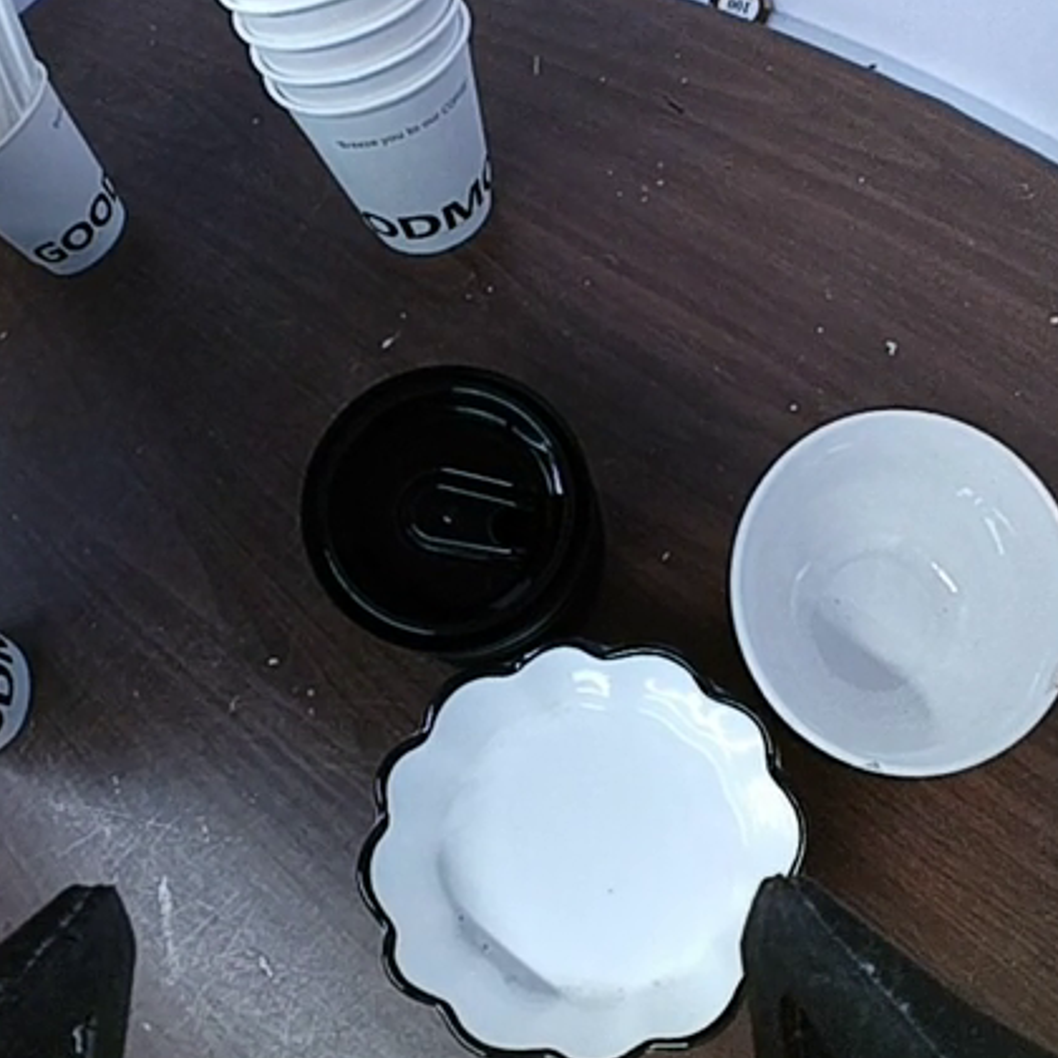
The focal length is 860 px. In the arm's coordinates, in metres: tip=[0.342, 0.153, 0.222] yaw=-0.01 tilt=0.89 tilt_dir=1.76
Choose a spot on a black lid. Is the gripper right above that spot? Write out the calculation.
Black lid: at (452, 517)
Where the gripper would land: (577, 891)
Offset right in the image ≈ -0.029 m
Offset up in the image ≈ 0.119 m
Image right, in the arm's axes = (cos(yaw), sin(yaw)) = (cos(-0.01), sin(-0.01)) = (1.000, -0.010)
Image up, in the arm's axes = (-sin(yaw), cos(yaw)) = (0.010, 1.000)
Move = offset right * image right + offset up * image up = -0.029 * (1.000, -0.010) + 0.119 * (0.010, 1.000) = (-0.028, 0.119) m
Target = tip + move = (0.342, 0.153) + (-0.028, 0.119) = (0.314, 0.272) m
Length of the move = sqrt((-0.028)^2 + 0.119^2) = 0.122 m
Lined up (within 0.02 m)? 0.122 >= 0.02, so no
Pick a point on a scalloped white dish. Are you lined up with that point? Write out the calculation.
Scalloped white dish: at (588, 817)
Where the gripper would land: (577, 891)
Offset right in the image ≈ 0.005 m
Offset up in the image ≈ 0.026 m
Image right, in the arm's axes = (cos(yaw), sin(yaw)) = (cos(-0.01), sin(-0.01)) = (1.000, -0.010)
Image up, in the arm's axes = (-sin(yaw), cos(yaw)) = (0.010, 1.000)
Move = offset right * image right + offset up * image up = 0.005 * (1.000, -0.010) + 0.026 * (0.010, 1.000) = (0.005, 0.026) m
Target = tip + move = (0.342, 0.153) + (0.005, 0.026) = (0.347, 0.179) m
Length of the move = sqrt(0.005^2 + 0.026^2) = 0.026 m
Lined up (within 0.02 m)? 0.026 >= 0.02, so no
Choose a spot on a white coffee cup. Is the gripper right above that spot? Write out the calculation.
White coffee cup: at (39, 187)
Where the gripper would land: (577, 891)
Offset right in the image ≈ -0.245 m
Offset up in the image ≈ 0.330 m
Image right, in the arm's axes = (cos(yaw), sin(yaw)) = (cos(-0.01), sin(-0.01)) = (1.000, -0.010)
Image up, in the arm's axes = (-sin(yaw), cos(yaw)) = (0.010, 1.000)
Move = offset right * image right + offset up * image up = -0.245 * (1.000, -0.010) + 0.330 * (0.010, 1.000) = (-0.242, 0.332) m
Target = tip + move = (0.342, 0.153) + (-0.242, 0.332) = (0.100, 0.485) m
Length of the move = sqrt((-0.242)^2 + 0.332^2) = 0.411 m
Lined up (within 0.02 m)? 0.411 >= 0.02, so no
